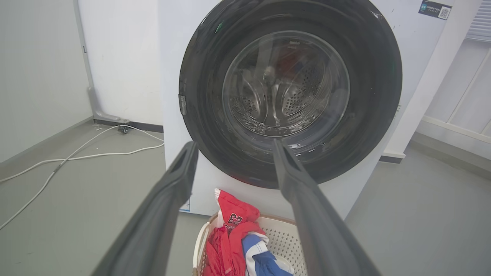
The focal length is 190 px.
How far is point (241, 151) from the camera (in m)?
0.507
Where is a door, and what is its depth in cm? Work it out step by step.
Location: (207, 77)
Edges: (178, 94), (400, 94)
Size in the image = 400 − 178 = 222 px
Actual size ≈ 48.6 cm
Distance = focal length × actual size ÷ size in the image = 190 × 48.6 ÷ 222 = 41.6 cm
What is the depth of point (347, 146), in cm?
46.5
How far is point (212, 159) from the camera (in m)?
0.509
